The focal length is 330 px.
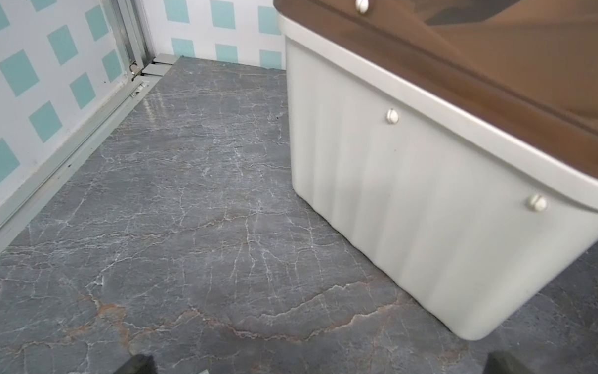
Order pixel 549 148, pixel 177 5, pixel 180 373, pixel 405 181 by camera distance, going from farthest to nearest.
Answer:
pixel 177 5, pixel 180 373, pixel 405 181, pixel 549 148

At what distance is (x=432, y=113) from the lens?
0.125 metres

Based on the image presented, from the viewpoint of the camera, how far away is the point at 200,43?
0.451 meters

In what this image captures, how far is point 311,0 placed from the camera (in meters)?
0.153

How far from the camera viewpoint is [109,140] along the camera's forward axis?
1.021 ft

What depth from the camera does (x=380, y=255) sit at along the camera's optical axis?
0.210 metres

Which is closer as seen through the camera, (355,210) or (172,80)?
(355,210)

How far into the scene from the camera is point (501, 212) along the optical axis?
4.92 inches

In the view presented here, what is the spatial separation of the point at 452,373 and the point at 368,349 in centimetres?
4.8

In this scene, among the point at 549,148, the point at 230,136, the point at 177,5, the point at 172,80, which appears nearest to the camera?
the point at 549,148

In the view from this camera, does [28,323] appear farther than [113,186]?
No

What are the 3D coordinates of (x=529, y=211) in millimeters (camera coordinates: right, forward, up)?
(84, 116, -8)

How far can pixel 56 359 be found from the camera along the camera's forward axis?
0.185 metres

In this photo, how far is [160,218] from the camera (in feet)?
0.825

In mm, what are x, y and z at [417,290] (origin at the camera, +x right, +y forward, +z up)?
(73, 196, -58)

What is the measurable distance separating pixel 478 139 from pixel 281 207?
0.167 meters

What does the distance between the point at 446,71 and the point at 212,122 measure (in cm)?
25.8

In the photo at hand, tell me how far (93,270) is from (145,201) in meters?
0.059

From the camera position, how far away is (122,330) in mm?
196

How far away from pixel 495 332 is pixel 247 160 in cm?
22.1

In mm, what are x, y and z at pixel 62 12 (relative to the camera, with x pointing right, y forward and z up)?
(-242, 359, 169)

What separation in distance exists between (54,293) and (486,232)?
9.51 inches
